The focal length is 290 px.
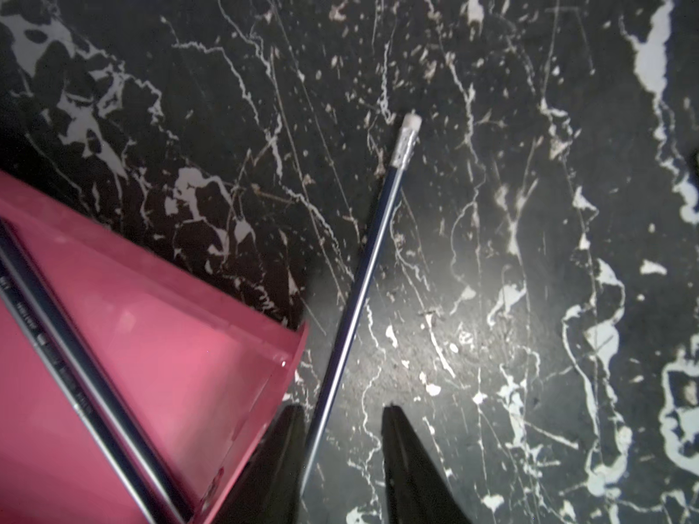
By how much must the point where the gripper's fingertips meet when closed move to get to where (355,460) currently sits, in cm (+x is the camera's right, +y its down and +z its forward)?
(0.4, 5.0, 6.2)

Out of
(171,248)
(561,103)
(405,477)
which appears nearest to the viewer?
(405,477)

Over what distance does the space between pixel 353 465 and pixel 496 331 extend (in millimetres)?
100

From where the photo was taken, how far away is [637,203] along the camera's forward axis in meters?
0.12

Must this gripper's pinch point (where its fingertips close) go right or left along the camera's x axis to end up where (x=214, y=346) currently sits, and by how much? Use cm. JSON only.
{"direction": "left", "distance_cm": 6.4}

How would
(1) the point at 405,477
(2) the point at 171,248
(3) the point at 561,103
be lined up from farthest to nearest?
1. (2) the point at 171,248
2. (3) the point at 561,103
3. (1) the point at 405,477

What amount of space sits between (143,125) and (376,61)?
0.10 meters

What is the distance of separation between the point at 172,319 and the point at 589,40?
0.662 ft

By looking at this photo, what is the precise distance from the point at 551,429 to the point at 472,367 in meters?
0.05

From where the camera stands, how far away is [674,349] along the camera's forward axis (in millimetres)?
135

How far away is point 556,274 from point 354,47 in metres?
0.12

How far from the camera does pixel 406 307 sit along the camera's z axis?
13.7cm

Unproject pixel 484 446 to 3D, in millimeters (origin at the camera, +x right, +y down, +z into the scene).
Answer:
(69, 88, 152)

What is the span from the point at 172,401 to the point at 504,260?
6.75 inches

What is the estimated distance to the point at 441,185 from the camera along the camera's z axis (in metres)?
0.12

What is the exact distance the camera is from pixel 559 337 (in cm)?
13.6

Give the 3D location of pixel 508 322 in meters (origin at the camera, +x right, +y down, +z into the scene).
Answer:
(0.073, 0.026, 0.136)

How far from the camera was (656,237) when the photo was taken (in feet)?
0.41

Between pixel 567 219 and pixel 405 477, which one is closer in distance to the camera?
pixel 405 477

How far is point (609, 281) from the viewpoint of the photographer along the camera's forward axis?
0.13m

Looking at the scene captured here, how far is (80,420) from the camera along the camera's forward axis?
15.0 centimetres

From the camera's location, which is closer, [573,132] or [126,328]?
[573,132]

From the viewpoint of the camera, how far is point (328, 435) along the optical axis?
0.16m

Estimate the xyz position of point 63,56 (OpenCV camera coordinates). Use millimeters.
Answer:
(-120, -80, 119)

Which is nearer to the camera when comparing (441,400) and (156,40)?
(156,40)

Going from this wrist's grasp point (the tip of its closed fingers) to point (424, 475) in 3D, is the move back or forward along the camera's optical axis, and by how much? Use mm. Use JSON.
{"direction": "back", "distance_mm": 28}

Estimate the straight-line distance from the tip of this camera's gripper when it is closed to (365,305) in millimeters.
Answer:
52
